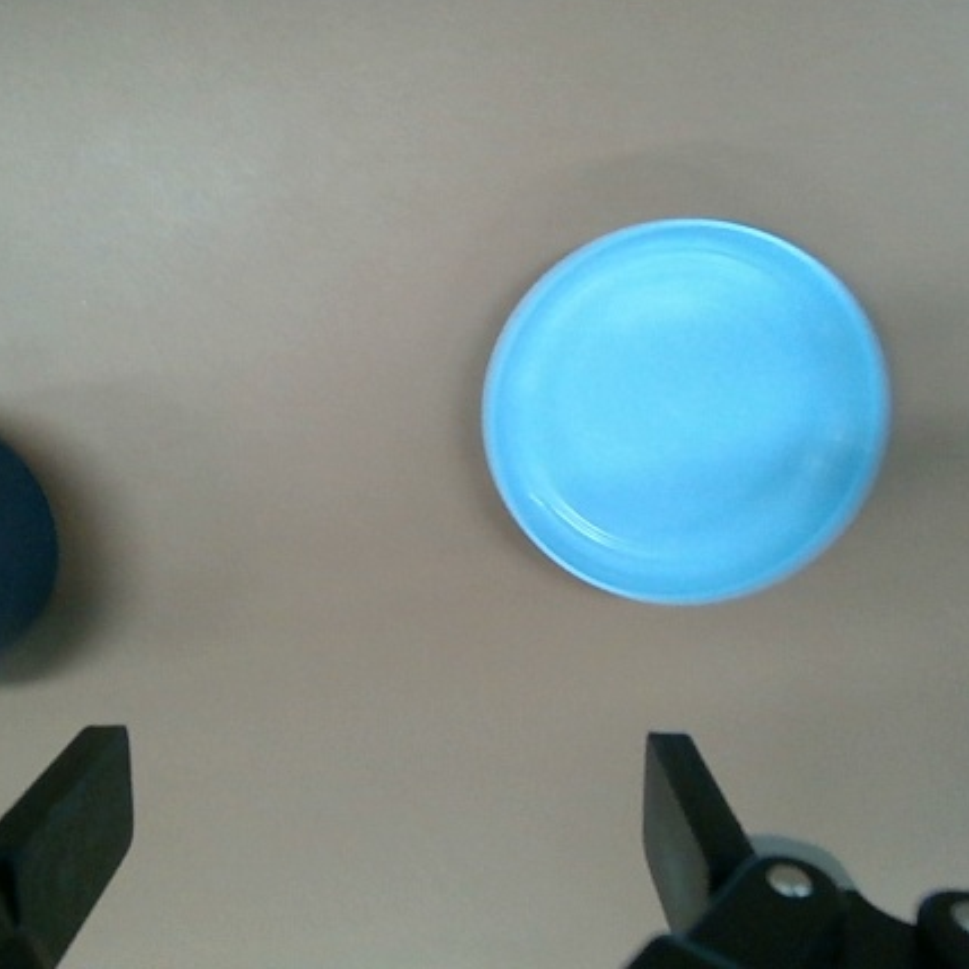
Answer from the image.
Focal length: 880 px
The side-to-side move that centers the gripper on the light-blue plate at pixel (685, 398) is 5.3 inches to the right.
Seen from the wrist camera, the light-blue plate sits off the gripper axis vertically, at 1.7 inches up.
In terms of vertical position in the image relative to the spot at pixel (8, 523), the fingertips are further down.
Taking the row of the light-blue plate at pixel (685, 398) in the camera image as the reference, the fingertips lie below it.
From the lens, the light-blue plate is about 18.0 inches away.
